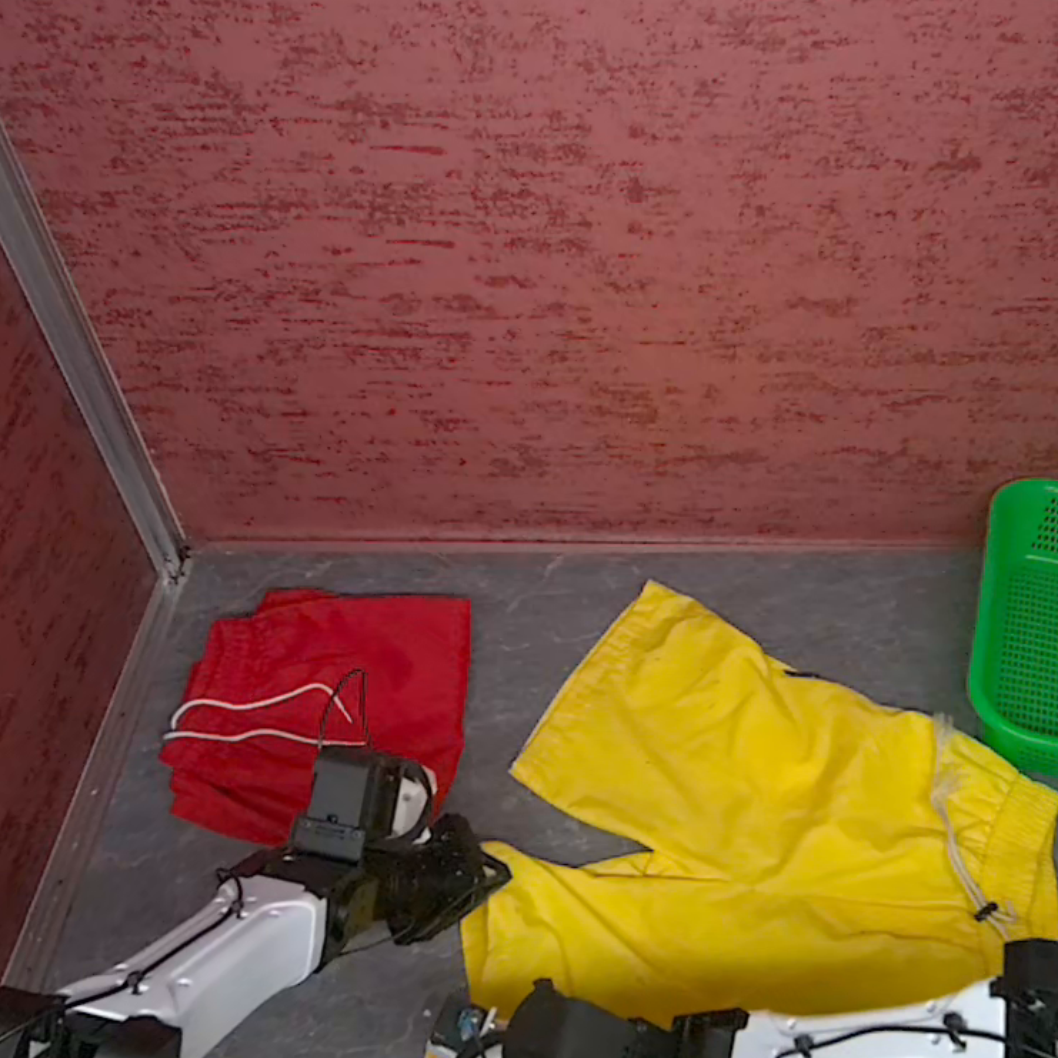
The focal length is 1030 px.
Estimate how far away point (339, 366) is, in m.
1.072
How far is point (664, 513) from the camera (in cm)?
123.8
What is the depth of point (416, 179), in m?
0.917
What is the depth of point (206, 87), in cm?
86.7
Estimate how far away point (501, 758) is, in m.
1.031
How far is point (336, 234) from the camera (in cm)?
95.9
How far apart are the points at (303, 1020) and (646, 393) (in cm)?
69.0
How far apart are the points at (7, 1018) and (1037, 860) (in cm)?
82.6
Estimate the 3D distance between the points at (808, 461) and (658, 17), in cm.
48.9
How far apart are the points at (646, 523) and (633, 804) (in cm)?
38.5
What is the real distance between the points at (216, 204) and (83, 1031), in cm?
75.8
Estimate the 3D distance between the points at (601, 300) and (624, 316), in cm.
3.0
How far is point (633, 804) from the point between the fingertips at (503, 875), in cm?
16.5
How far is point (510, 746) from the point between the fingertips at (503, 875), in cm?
18.4
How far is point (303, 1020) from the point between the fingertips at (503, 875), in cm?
20.5
